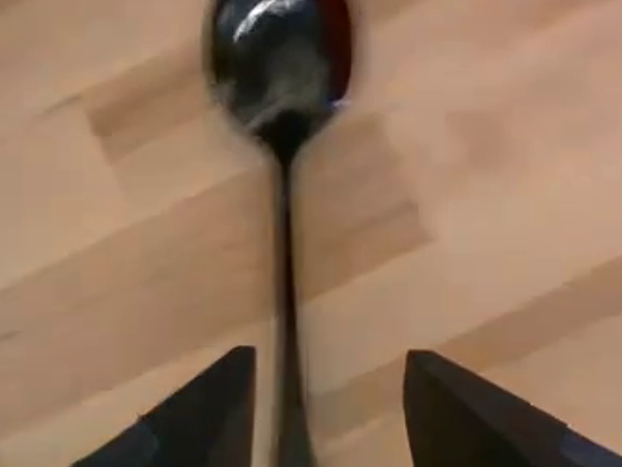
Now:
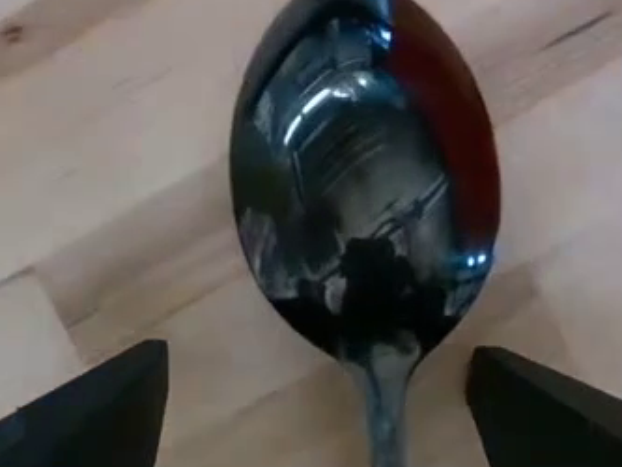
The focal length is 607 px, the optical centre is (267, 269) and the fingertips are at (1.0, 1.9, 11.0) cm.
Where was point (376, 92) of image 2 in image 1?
[293, 11]
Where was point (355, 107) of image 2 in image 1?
[280, 19]
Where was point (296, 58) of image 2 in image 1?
out of view
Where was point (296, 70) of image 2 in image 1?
out of view
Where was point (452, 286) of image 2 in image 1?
[325, 116]
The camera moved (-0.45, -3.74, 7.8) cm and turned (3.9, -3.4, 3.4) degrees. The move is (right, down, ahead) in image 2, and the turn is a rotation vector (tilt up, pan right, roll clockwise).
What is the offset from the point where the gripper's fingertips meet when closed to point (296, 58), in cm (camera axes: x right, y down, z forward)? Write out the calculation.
In image 1: out of view, so can't triangulate
Estimated depth ~ 9.6 cm
Right of the camera = (x - centre x) * depth / focal length = (296 - 267) * 9.6 / 607 = 0.5 cm
Down from the camera = (y - centre y) * depth / focal length = (58 - 269) * 9.6 / 607 = -3.3 cm
Offset = (right, down, depth) - fingertips = (0.5, -3.3, 9.6) - (1.0, 1.9, 11.0) = (-0.5, -5.2, -1.4) cm
Between the fingers? no
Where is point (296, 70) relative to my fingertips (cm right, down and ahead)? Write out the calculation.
In image 1: out of view, so can't triangulate
Estimated depth ~ 9.6 cm
Right of the camera = (x - centre x) * depth / focal length = (296 - 267) * 9.6 / 607 = 0.5 cm
Down from the camera = (y - centre y) * depth / focal length = (70 - 269) * 9.6 / 607 = -3.1 cm
Offset = (right, down, depth) - fingertips = (0.5, -3.1, 9.6) - (1.0, 1.9, 11.0) = (-0.5, -5.0, -1.4) cm
Between the fingers? no
